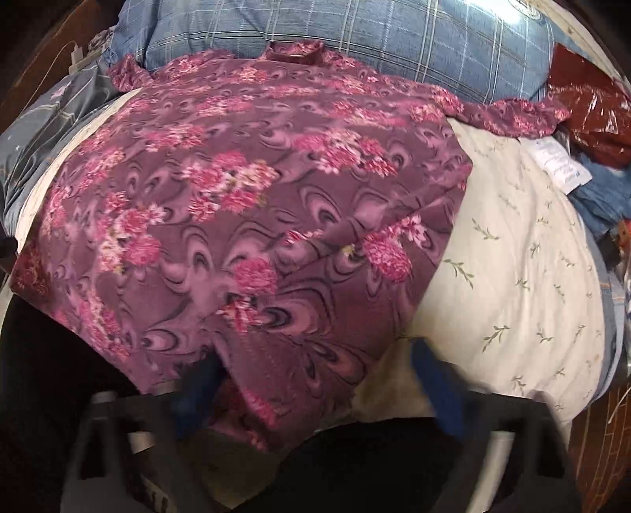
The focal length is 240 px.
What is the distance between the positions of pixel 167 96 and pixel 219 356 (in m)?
0.31

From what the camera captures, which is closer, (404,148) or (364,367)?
(364,367)

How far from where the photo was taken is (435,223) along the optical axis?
13.1 centimetres

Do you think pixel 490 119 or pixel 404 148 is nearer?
pixel 404 148

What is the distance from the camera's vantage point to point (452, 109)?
238 mm

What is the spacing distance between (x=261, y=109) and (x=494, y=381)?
27.1 centimetres

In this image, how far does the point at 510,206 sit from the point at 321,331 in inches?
8.24

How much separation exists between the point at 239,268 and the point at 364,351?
0.225 ft

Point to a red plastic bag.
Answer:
[588,106]

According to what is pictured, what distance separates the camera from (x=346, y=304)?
10.8cm

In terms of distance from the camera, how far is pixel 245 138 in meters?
0.14

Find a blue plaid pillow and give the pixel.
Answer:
[355, 36]

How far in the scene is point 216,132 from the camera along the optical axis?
0.15 meters

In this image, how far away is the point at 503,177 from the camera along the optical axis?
190 millimetres

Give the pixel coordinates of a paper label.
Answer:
(559,165)

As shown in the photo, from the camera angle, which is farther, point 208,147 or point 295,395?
point 208,147

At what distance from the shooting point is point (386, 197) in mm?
136

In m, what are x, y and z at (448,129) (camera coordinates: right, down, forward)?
(0.132, -0.143, 0.194)

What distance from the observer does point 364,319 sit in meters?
0.11

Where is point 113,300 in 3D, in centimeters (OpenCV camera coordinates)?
(-12.4, 1.9, 10.6)
